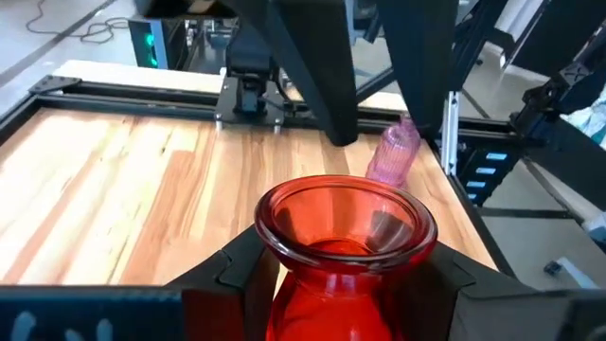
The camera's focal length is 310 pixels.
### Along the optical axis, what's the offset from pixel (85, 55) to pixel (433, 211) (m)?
Approximately -1.961 m.

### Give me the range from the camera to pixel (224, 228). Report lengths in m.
Estimated at 0.410 m.

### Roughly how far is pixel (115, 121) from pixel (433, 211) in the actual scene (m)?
0.565 m or so.

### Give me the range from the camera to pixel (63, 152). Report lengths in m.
0.468 m from the camera.

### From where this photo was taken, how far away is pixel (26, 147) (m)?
About 0.465 m.

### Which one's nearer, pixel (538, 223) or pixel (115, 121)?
Going with pixel (115, 121).

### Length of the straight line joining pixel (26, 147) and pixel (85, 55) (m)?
Roughly 2.562 m in a straight line.

